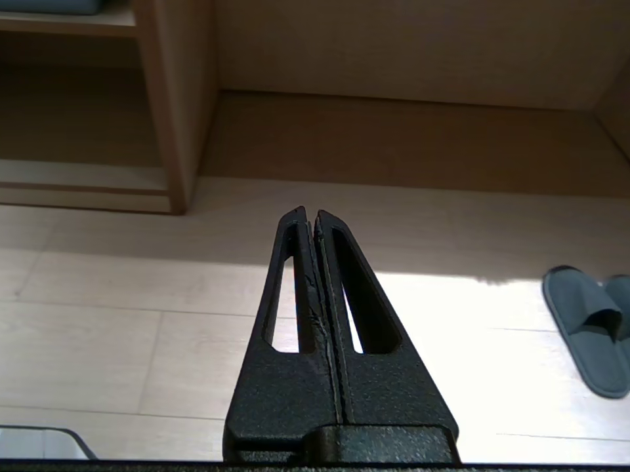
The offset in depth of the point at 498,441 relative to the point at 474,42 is -48.1 cm.
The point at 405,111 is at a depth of 129.8 cm.
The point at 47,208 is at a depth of 92.7 cm.
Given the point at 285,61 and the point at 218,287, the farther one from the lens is the point at 285,61.
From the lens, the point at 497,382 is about 78.5 cm away.
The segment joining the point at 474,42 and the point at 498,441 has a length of 100.3 cm.
